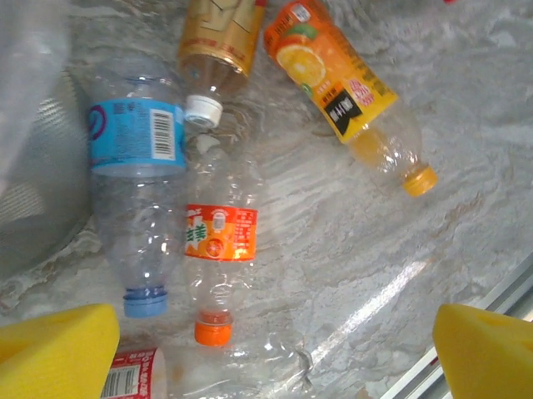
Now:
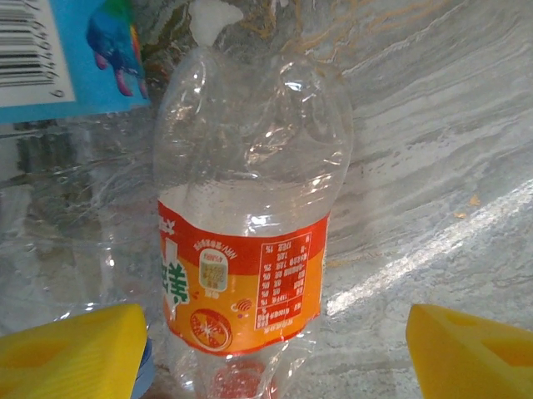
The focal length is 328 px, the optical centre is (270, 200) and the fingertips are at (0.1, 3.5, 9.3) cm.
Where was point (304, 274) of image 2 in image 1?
[250, 230]
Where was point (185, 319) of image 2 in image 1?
[203, 246]
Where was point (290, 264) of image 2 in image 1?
[245, 222]
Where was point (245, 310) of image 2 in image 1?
[229, 239]
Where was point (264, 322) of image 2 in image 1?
[235, 246]
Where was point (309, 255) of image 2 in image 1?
[251, 222]
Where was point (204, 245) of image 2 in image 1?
[216, 211]
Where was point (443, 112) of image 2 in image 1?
[299, 183]
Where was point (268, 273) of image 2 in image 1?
[238, 223]
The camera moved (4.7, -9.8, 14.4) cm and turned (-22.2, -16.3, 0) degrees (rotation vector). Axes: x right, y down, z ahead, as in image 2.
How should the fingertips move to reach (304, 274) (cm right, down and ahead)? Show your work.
Match in image 1: (250, 230)
Lens distortion: small
Without the rotation = (250, 230) rotated by (22.2, 16.3, 0) degrees = (347, 98)
Shift in y = 98 − 274 = -176 px
Pixels from centre = 98 − 200 = -102 px
Depth = (focal length × move down − pixels from centre × move ahead) ÷ shift = (328 × (-9.8) − (-102) × 14.4) ÷ (-176) = (-3214.4 − (-1468.8)) ÷ (-176) = -1745.6 ÷ (-176) = 9.9 cm
Right of the camera = (x − centre x) × depth ÷ focal length = (304 − 270) × 9.9 ÷ 328 = 1.0 cm
Down from the camera = (y − centre y) × depth ÷ focal length = (274 − 200) × 9.9 ÷ 328 = 2.2 cm
From the fingertips = (right, down, depth) − fingertips = (1.0, 2.2, 9.9) − (0.1, 3.5, 9.3) = (0.9, -1.3, 0.6) cm
Between the fingers? maybe
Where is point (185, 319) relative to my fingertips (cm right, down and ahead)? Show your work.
Match in image 1: (203, 246)
Lens distortion: small
Without the rotation = (203, 246) rotated by (22.2, 16.3, 0) degrees = (298, 116)
Shift in y = 116 − 319 = -203 px
Pixels from centre = 116 − 200 = -84 px
Depth = (focal length × move down − pixels from centre × move ahead) ÷ shift = (328 × (-9.8) − (-84) × 14.4) ÷ (-203) = (-3214.4 − (-1209.6)) ÷ (-203) = -2004.8 ÷ (-203) = 9.9 cm
Right of the camera = (x − centre x) × depth ÷ focal length = (185 − 270) × 9.9 ÷ 328 = -2.6 cm
Down from the camera = (y − centre y) × depth ÷ focal length = (319 − 200) × 9.9 ÷ 328 = 3.6 cm
From the fingertips = (right, down, depth) − fingertips = (-2.6, 3.6, 9.9) − (0.1, 3.5, 9.3) = (-2.7, 0.1, 0.6) cm
Between the fingers? maybe
